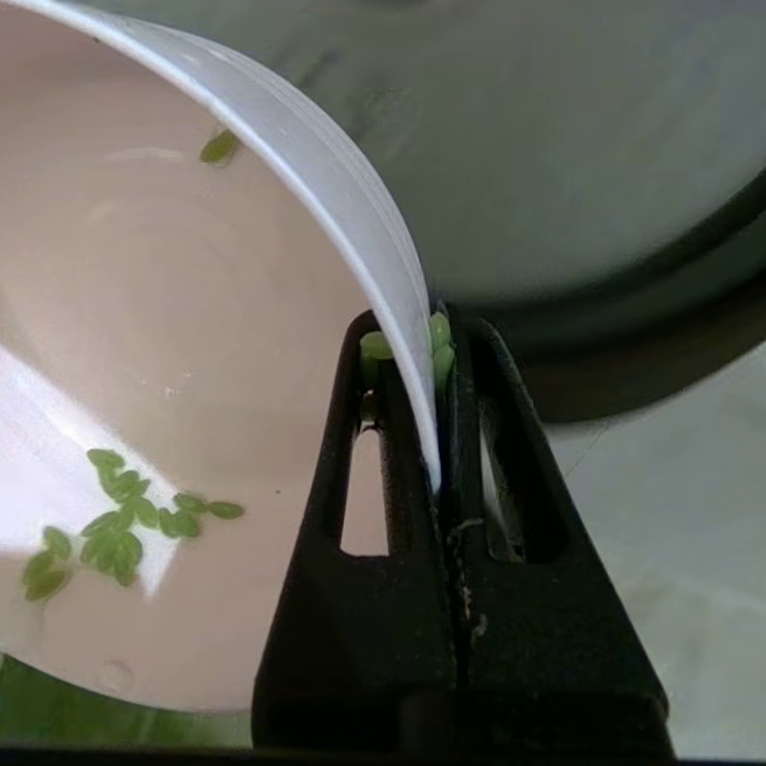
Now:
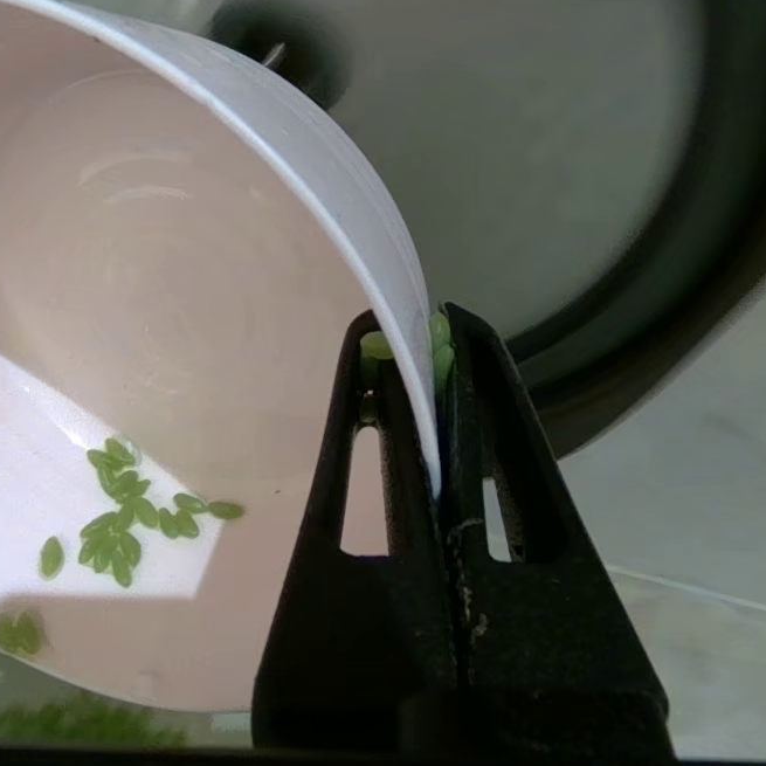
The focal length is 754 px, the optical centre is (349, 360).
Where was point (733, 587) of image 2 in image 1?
[735, 587]
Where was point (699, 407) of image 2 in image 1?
[725, 399]
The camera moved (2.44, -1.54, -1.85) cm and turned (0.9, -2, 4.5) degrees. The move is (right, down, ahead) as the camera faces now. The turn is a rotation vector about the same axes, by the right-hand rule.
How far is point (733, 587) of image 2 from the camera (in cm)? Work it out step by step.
Same point in image 1: (735, 587)
Lens distortion: small
Without the rotation = (735, 587) rotated by (-0.9, 2, -4.5) degrees = (788, 572)
Parallax in x = 788 - 733 = 55 px
Pixels from centre = 788 - 349 = 439 px
Depth = (focal length × move right - pixels from centre × move ahead) / parallax = (754 × 2.44 - 439 × (-1.85)) / 55 = (1839.76 - (-812.15)) / 55 = 2651.91 / 55 = 48.2 cm
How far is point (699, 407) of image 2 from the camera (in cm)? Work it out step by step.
Same point in image 1: (725, 399)
Lens distortion: small
Without the rotation = (725, 399) rotated by (-0.9, 2, -4.5) degrees = (761, 380)
Parallax in x = 761 - 699 = 62 px
Pixels from centre = 761 - 349 = 412 px
Depth = (focal length × move right - pixels from centre × move ahead) / parallax = (754 × 2.44 - 412 × (-1.85)) / 62 = (1839.76 - (-762.2)) / 62 = 2601.96 / 62 = 42.0 cm
